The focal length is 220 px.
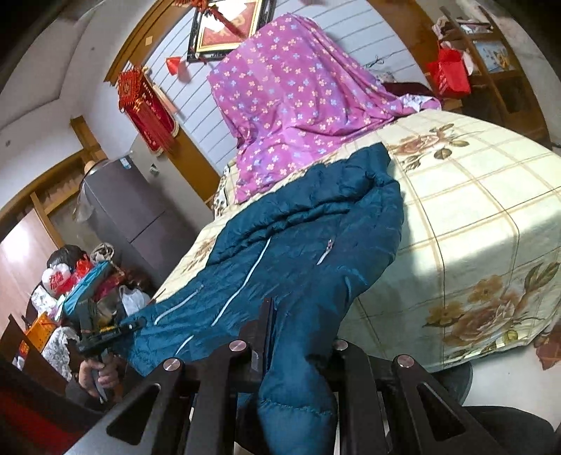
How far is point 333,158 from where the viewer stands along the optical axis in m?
0.80

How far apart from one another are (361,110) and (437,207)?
3.579ft

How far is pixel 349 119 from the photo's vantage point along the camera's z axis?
1.04 meters

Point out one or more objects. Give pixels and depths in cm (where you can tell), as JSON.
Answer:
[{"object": "grey fridge", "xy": [130, 214], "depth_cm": 140.8}, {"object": "jacket", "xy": [298, 245]}]

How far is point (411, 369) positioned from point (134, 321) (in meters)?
0.48

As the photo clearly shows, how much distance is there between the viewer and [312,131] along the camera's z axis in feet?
3.80

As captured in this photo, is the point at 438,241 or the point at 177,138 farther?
the point at 177,138

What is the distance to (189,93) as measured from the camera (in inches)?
50.90

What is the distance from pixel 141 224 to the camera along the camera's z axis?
1.49m

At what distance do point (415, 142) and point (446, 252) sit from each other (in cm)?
43.5

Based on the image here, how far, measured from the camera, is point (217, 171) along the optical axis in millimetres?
1691

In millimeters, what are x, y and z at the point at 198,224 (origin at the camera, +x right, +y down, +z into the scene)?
(-884, -252, 2172)

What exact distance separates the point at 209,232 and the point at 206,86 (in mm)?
1167

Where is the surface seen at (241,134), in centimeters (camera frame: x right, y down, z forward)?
(-27.5, -77.1, 130.8)

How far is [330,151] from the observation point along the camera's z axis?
1.10 m

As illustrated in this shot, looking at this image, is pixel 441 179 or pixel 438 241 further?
pixel 441 179

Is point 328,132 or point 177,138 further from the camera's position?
point 177,138

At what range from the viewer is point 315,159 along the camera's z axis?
1119mm
